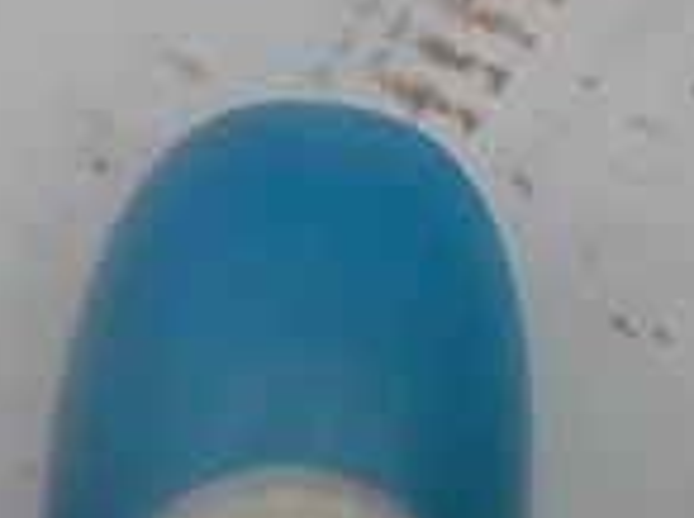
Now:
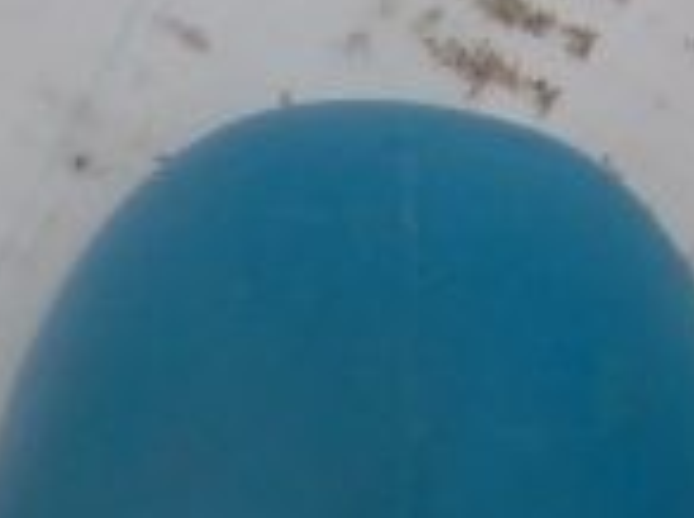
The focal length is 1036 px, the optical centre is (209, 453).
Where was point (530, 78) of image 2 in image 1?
[457, 106]
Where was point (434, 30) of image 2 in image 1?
[383, 67]
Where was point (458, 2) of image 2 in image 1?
[401, 45]
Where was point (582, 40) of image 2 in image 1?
[498, 77]
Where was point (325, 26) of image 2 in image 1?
[296, 61]
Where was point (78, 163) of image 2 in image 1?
[97, 166]
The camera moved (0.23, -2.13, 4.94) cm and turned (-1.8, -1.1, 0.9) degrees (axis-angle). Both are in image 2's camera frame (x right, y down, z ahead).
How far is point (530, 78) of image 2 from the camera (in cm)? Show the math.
Match in image 1: (457, 106)
Lens distortion: small
With the camera's turn undone = (457, 106) rotated by (1.8, 1.1, -0.9) degrees = (475, 64)
Parallax in x = 475 - 530 = -55 px
Pixels from centre = 475 - 209 = 266 px
Depth = (focal length * move right - pixels from centre * move ahead) / parallax = (1036 * 0.23 - 266 * 4.94) / (-55) = (238.28 - 1314.04) / (-55) = -1075.76 / (-55) = 19.6 cm
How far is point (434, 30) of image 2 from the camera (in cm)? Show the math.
Match in image 1: (383, 67)
Lens distortion: small
With the camera's turn undone = (383, 67) rotated by (1.8, 1.1, -0.9) degrees = (399, 25)
Parallax in x = 399 - 434 = -35 px
Pixels from centre = 399 - 209 = 190 px
Depth = (focal length * move right - pixels from centre * move ahead) / parallax = (1036 * 0.23 - 190 * 4.94) / (-35) = (238.28 - 938.6) / (-35) = -700.32 / (-35) = 20.0 cm
